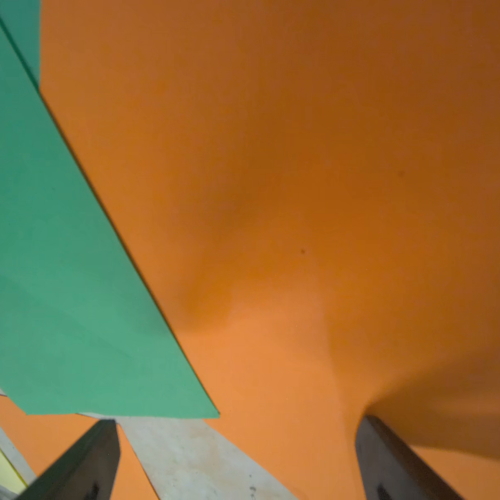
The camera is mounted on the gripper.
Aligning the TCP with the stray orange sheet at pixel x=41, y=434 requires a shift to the left.
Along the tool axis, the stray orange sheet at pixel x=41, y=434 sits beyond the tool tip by 8.3 cm.
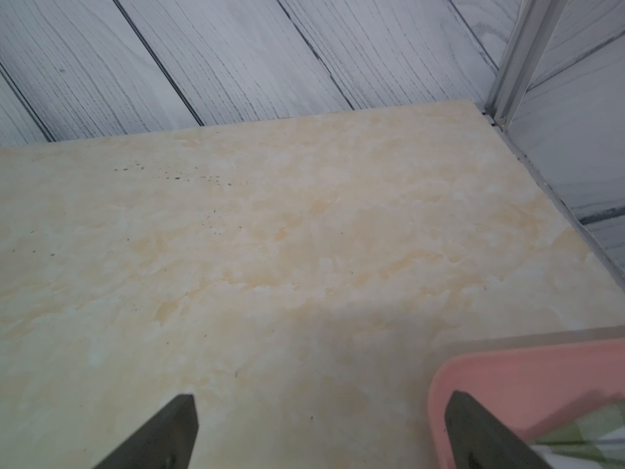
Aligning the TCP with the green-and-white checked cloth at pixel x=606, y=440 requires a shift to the right.
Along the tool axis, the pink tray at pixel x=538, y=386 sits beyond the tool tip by 4.6 cm.
